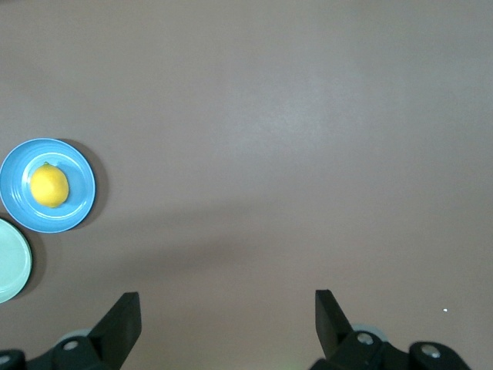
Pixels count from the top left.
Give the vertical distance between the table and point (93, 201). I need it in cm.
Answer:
2.2 cm
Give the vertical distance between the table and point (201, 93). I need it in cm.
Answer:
0.0 cm
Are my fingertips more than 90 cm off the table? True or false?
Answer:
false
